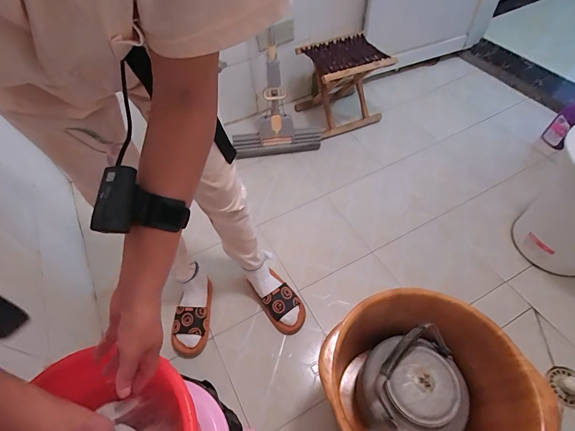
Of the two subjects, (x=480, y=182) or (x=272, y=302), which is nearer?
(x=272, y=302)

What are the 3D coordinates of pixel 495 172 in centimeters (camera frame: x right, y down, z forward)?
(77.8, -16.0, 125.1)

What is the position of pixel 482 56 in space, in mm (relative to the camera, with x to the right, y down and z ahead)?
(829, -676, 1419)

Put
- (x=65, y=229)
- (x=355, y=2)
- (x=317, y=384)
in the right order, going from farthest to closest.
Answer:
(x=355, y=2) > (x=65, y=229) > (x=317, y=384)

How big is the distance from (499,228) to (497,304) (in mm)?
270

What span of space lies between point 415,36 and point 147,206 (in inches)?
60.53

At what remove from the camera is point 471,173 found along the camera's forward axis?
1.285 m

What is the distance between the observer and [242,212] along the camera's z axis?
0.764m

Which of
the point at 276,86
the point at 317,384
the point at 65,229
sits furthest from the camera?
the point at 276,86

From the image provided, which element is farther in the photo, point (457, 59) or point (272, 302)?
point (457, 59)

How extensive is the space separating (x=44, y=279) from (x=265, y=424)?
26.29 inches

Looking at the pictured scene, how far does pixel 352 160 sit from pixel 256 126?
1.357ft

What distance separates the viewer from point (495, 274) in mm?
1035

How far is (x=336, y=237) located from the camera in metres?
1.175

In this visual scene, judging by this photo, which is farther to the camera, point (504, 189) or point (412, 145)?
point (412, 145)

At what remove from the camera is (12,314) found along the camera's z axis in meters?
0.322

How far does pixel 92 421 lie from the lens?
1.098ft

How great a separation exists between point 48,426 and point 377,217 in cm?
108.8

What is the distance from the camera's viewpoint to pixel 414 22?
1.441m

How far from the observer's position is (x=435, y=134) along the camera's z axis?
138.2 centimetres

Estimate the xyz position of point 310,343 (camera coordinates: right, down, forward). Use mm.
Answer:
(66, 374, 954)

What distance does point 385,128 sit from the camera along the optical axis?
144.2cm

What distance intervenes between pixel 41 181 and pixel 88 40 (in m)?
0.926
